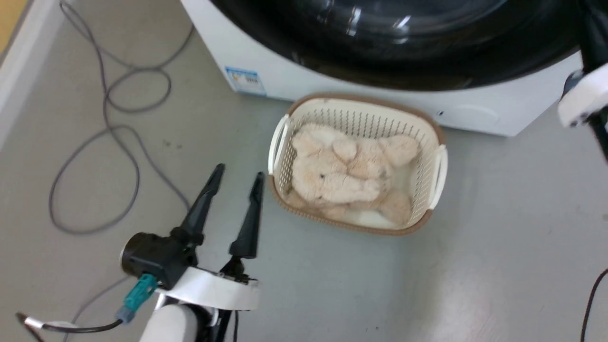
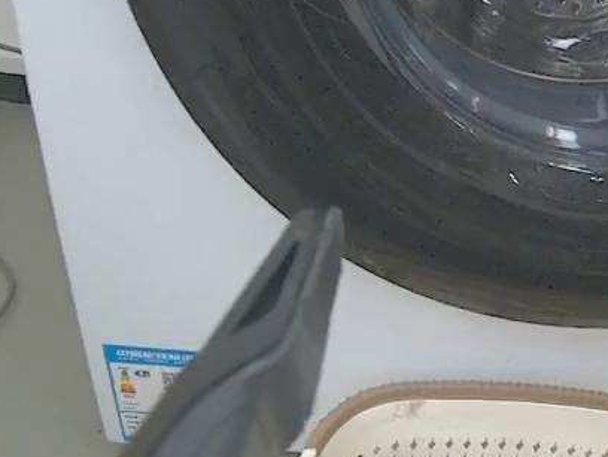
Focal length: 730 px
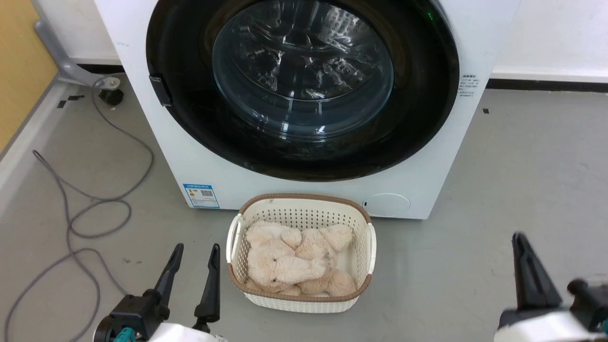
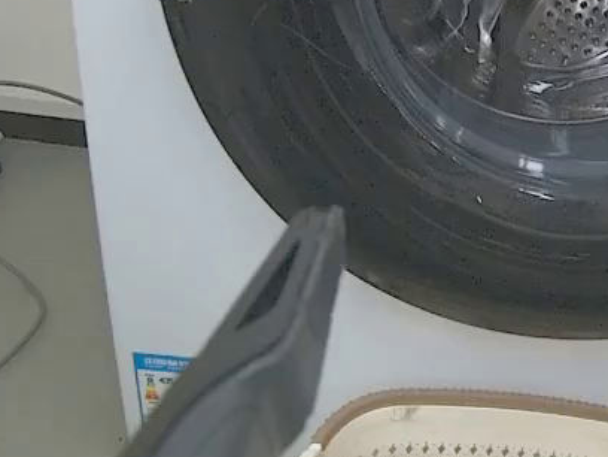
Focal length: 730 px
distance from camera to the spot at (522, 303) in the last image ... 0.48 metres
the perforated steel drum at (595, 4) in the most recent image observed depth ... 0.45 metres
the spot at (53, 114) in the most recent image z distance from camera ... 1.14 metres
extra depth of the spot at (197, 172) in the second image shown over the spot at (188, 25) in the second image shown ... 0.09 metres
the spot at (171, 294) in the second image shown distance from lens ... 0.51 metres
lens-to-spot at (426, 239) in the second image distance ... 0.41 metres
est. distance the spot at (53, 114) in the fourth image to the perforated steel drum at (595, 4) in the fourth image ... 0.87 metres
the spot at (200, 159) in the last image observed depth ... 0.50 metres
